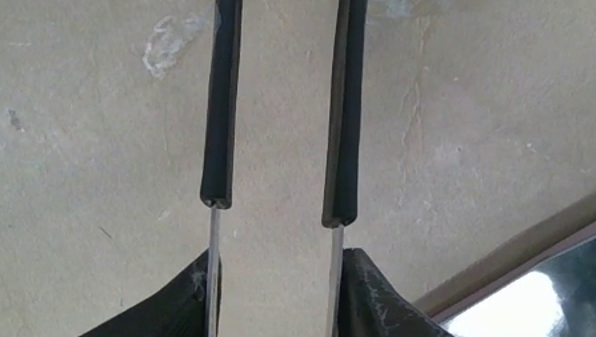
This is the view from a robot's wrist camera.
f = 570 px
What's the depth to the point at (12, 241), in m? 0.222 meters
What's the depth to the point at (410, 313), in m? 0.103 meters
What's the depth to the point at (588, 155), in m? 0.227 meters
